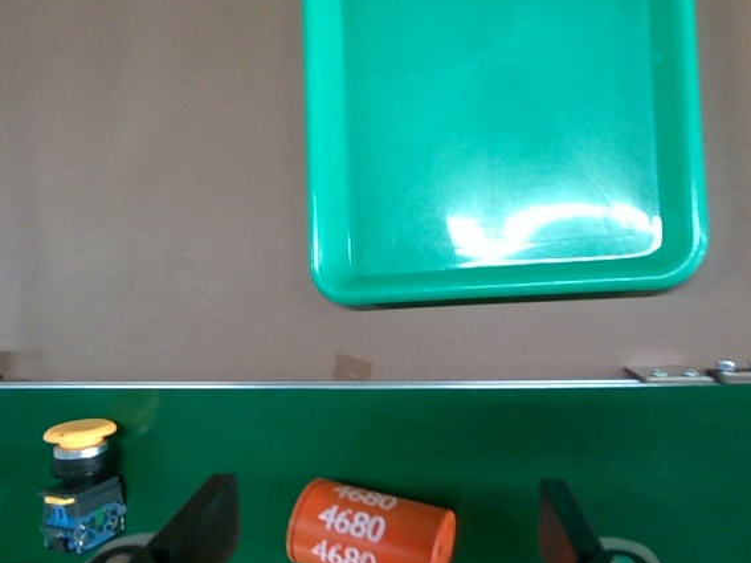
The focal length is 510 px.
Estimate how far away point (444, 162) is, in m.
0.36
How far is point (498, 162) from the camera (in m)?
0.35
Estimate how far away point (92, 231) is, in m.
0.44
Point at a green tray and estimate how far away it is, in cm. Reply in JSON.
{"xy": [503, 284], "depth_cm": 32.2}
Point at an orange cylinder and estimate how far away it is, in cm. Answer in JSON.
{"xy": [374, 538], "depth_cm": 25.8}
